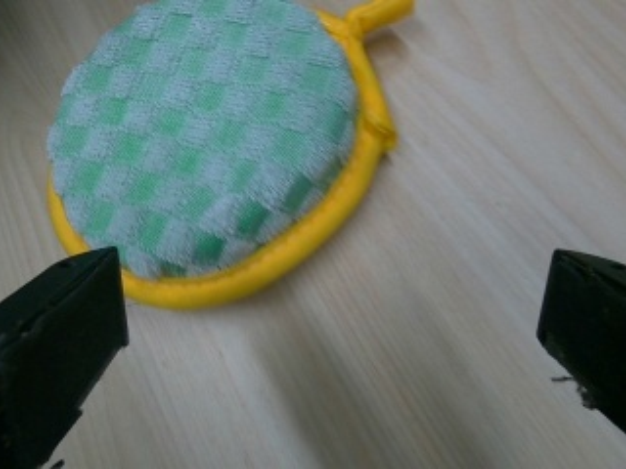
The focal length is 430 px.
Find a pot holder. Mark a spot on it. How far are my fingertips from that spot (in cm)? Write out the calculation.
Where the fingertips would meet: at (326, 258), depth ≈ 11.2 cm
Pot holder: at (222, 135), depth ≈ 14.1 cm
Ahead = object depth - fingertip depth = 14.1 - 11.2 = 2.9 cm
Right of the fingertips ≈ -3.2 cm
Down from the fingertips ≈ -3.9 cm
Straight-line distance = √(ahead² + right² + down²) = √(2.9² + (-3.2)² + (-3.9)²) = 5.8 cm
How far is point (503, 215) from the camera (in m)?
0.14
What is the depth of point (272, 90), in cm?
14.5
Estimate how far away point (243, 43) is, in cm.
15.3
